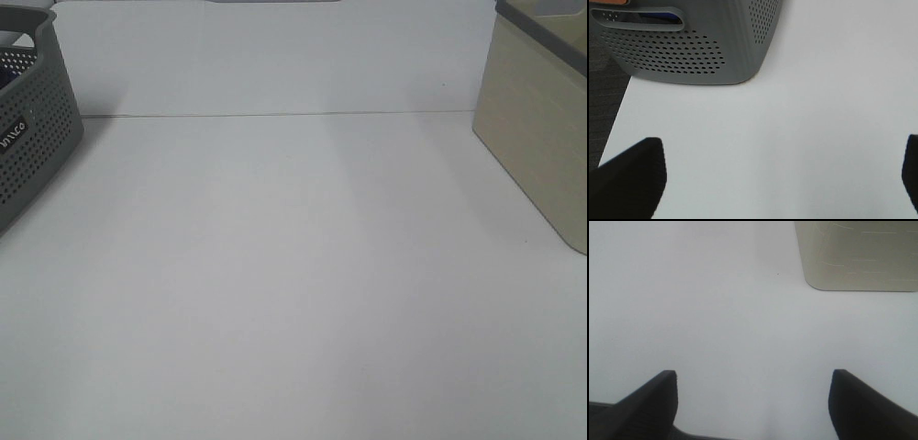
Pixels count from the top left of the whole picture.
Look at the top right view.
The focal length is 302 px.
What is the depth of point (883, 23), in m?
0.530
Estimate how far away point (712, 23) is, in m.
0.365
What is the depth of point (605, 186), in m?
0.083
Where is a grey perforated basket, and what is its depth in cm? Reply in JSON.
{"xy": [711, 37], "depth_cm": 38.2}
